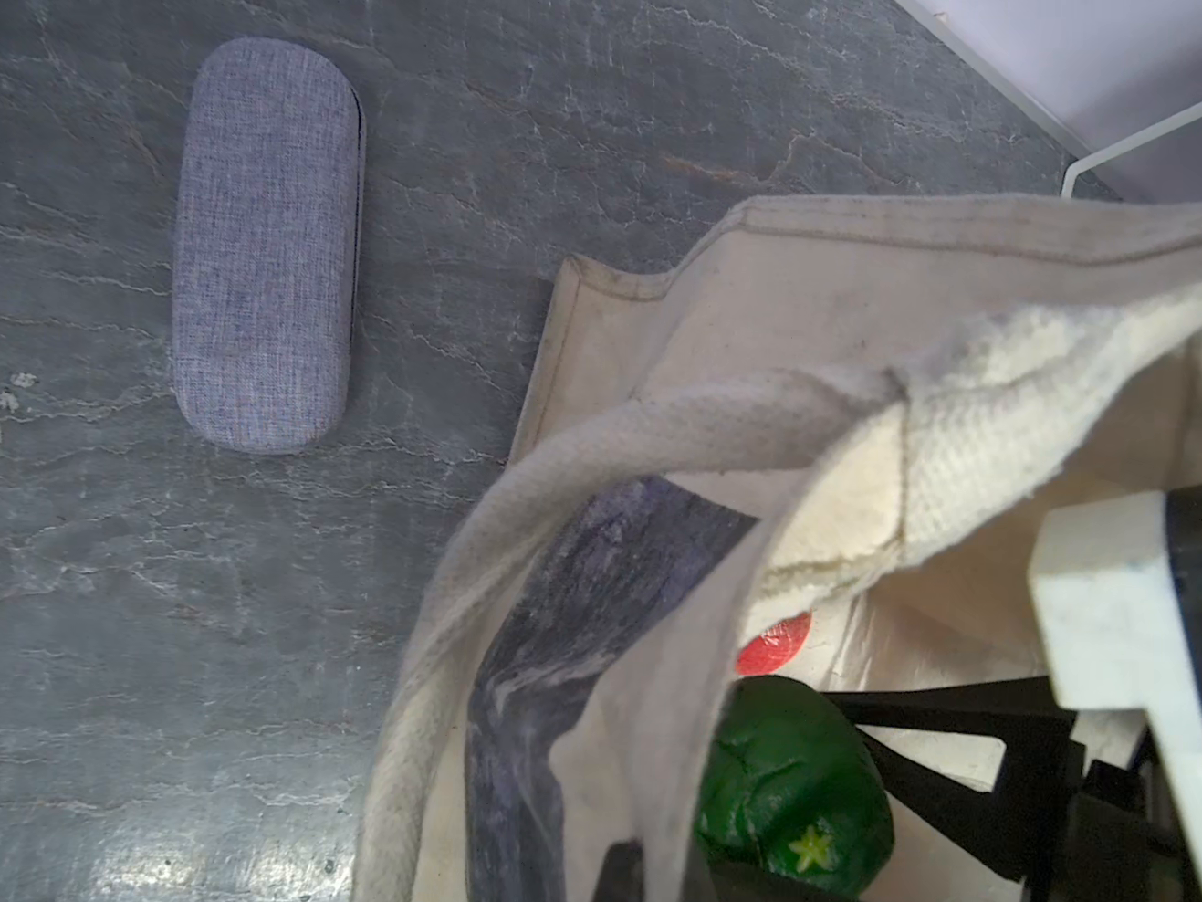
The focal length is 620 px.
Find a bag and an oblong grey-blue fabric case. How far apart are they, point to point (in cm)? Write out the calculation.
Bag: pixel (1057, 391), depth ≈ 7.5 cm
Oblong grey-blue fabric case: pixel (266, 235), depth ≈ 24.5 cm
Offset across the image ≈ 22.1 cm
Depth offset = 24.5 - 7.5 = 17.0 cm
Total distance = √(offset across the image² + depth offset²) = √(22.1² + 17.0²) = 27.9 cm
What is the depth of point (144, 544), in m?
0.254
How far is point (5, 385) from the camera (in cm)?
23.6
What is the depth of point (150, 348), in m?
0.255
